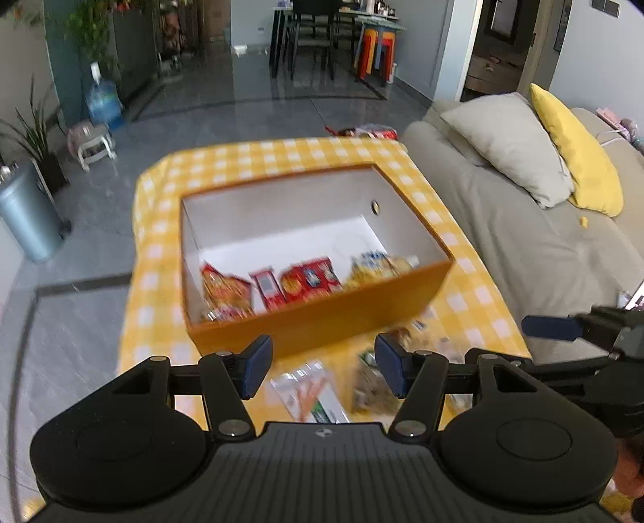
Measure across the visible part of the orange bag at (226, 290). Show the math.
Physical span ≈ 6.2 cm
Edges: (203, 293), (252, 287)
Span in pixels = √((252 - 203)² + (293 - 287)²) = 49 px
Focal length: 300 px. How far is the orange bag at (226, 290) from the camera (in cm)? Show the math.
Distance = focal length × physical span / span in pixels = 300 × 6.2 / 49 = 38.0 cm
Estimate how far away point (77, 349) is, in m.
0.693
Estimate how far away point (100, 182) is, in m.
1.254
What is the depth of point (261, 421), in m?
0.303
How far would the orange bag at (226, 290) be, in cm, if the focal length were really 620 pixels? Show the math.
Distance = focal length × physical span / span in pixels = 620 × 6.2 / 49 = 78.4 cm
